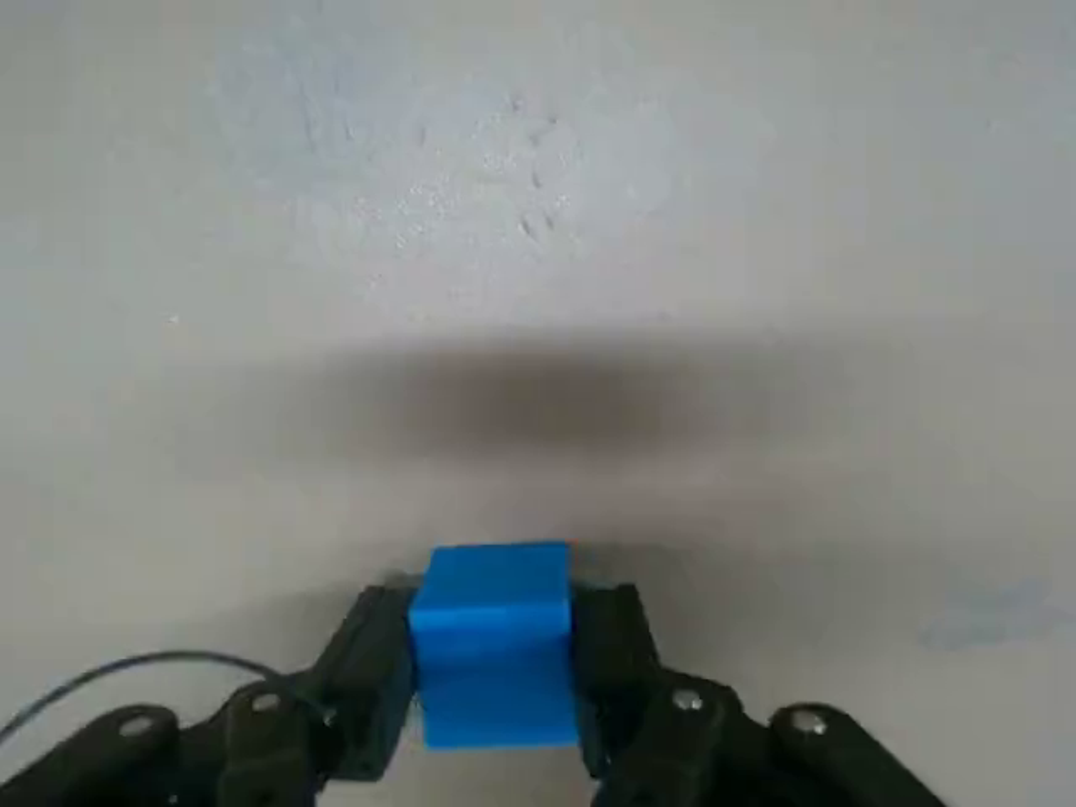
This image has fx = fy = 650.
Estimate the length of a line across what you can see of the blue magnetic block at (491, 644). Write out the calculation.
True size ≈ 4.7 cm
Endpoints: (486, 545), (498, 747)
Apparent size = √((498 - 486)² + (747 - 545)²) = 202 px
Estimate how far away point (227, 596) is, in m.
0.17
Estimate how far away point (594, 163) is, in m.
0.16
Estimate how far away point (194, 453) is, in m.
0.17
